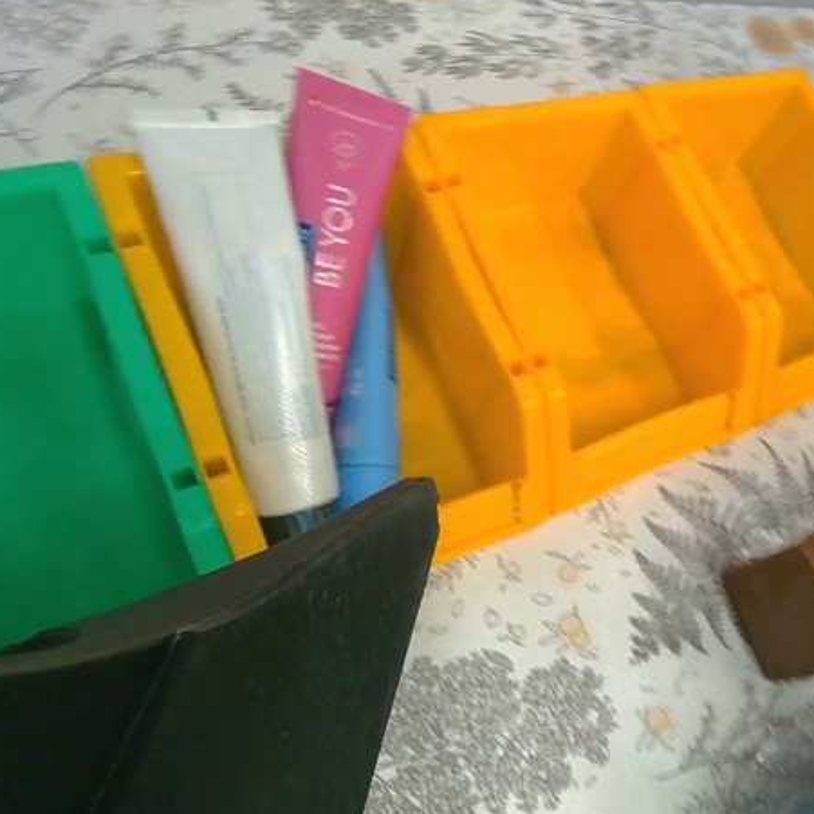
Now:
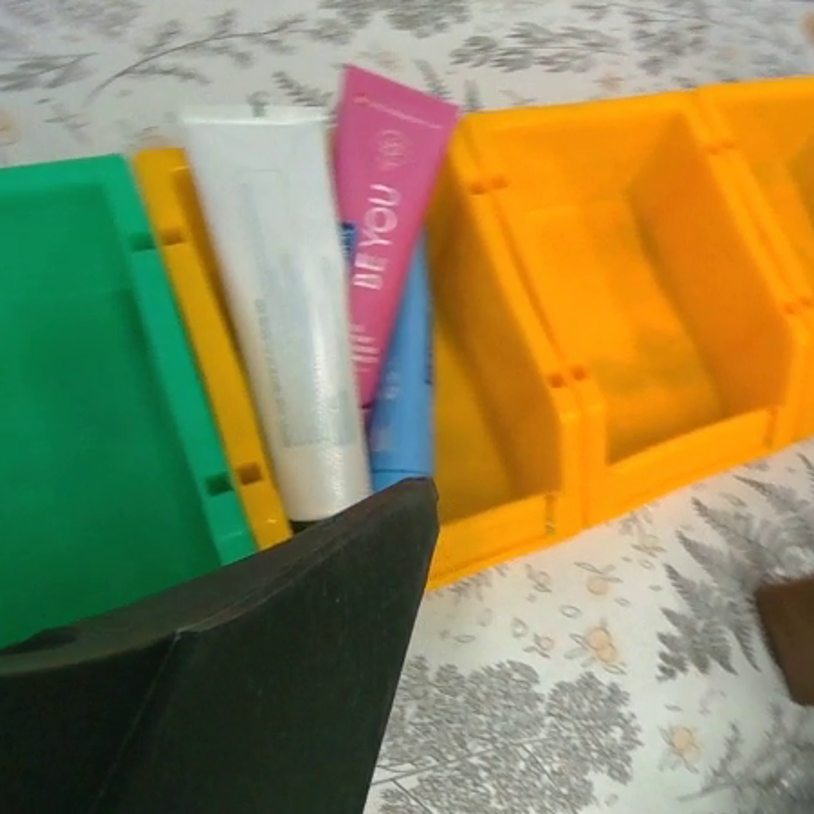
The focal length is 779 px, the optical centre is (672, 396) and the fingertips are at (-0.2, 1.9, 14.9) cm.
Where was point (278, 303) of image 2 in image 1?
[239, 302]
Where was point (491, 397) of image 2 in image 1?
[454, 391]
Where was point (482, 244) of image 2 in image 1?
[439, 240]
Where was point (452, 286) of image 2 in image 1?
[410, 283]
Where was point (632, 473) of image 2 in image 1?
[596, 459]
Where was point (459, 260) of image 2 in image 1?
[417, 259]
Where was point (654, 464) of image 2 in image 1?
[617, 450]
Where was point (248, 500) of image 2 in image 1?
[215, 493]
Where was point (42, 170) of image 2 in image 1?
out of view
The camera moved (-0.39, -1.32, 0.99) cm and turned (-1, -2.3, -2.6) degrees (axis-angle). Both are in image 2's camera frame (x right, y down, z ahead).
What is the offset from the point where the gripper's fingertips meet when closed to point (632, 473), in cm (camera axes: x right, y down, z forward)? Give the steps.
Same point in image 1: (596, 459)
Lens distortion: small
Without the rotation = (596, 459) rotated by (1, 2.3, 2.6) degrees = (625, 442)
Shift in y = 442 - 473 = -31 px
Pixels from centre = 442 - 396 = 46 px
Depth = (focal length * move down - pixels from centre * move ahead) / shift = (779 * (-1.32) - 46 * 0.99) / (-31) = (-1028.28 - 45.54) / (-31) = -1073.82 / (-31) = 34.6 cm
Right of the camera = (x - centre x) * depth / focal length = (632 - 672) * 34.6 / 779 = -1.8 cm
Down from the camera = (y - centre y) * depth / focal length = (473 - 396) * 34.6 / 779 = 3.4 cm
Offset = (right, down, depth) - fingertips = (-1.8, 3.4, 34.6) - (-0.2, 1.9, 14.9) = (-1.6, 1.5, 19.7) cm
Between the fingers? no
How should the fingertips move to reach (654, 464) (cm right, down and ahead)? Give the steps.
Same point in image 1: (617, 450)
Lens distortion: small
Without the rotation = (617, 450) rotated by (1, 2.3, 2.6) degrees = (646, 434)
Shift in y = 434 - 464 = -30 px
Pixels from centre = 434 - 396 = 38 px
Depth = (focal length * move down - pixels from centre * move ahead) / shift = (779 * (-1.32) - 38 * 0.99) / (-30) = (-1028.28 - 37.62) / (-30) = -1065.9 / (-30) = 35.5 cm
Right of the camera = (x - centre x) * depth / focal length = (654 - 672) * 35.5 / 779 = -0.8 cm
Down from the camera = (y - centre y) * depth / focal length = (464 - 396) * 35.5 / 779 = 3.1 cm
Offset = (right, down, depth) - fingertips = (-0.8, 3.1, 35.5) - (-0.2, 1.9, 14.9) = (-0.6, 1.2, 20.6) cm
Between the fingers? no
